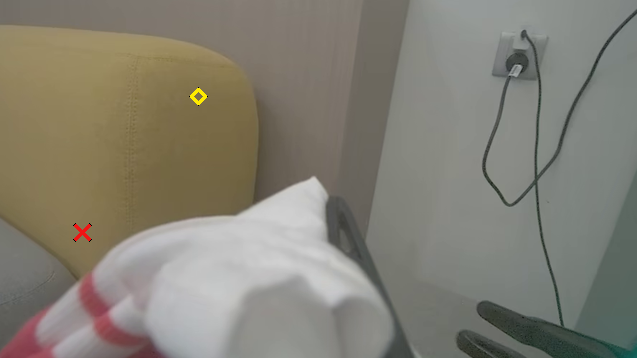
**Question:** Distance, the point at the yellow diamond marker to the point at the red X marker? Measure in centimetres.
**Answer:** 27.8

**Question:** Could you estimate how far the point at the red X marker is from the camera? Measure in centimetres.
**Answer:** 53.7

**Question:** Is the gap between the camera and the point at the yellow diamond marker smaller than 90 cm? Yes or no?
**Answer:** Yes.

